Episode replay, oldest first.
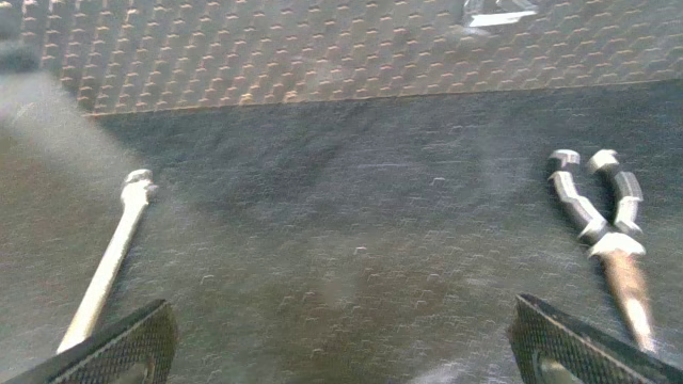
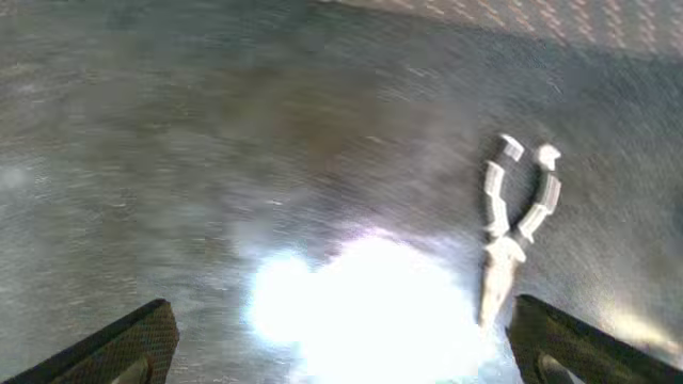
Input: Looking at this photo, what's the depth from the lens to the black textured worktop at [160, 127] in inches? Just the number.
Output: 11.7
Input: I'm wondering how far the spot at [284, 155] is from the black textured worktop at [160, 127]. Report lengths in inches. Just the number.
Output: 4.3
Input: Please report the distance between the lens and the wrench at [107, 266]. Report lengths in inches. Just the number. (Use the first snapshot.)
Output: 12.0
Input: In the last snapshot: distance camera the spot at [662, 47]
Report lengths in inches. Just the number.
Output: 10.6
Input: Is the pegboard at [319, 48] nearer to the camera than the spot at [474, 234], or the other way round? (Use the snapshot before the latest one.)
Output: spot at [474, 234]
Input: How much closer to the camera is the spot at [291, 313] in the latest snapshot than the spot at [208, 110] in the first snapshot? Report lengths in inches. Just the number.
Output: 4.4
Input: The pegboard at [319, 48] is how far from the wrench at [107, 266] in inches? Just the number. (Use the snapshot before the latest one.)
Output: 11.2
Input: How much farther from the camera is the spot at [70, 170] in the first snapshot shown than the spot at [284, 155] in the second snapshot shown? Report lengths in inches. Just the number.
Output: 3.2
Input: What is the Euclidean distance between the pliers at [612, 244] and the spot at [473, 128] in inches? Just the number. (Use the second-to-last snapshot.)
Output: 6.1
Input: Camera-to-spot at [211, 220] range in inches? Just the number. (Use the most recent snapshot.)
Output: 11.7
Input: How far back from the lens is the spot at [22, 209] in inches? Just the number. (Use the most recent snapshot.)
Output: 11.5
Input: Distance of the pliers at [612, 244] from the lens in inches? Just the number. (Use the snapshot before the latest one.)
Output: 10.8
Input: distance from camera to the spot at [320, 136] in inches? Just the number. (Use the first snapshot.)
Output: 14.7
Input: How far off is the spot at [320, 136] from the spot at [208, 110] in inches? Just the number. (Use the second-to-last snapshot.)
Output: 5.7
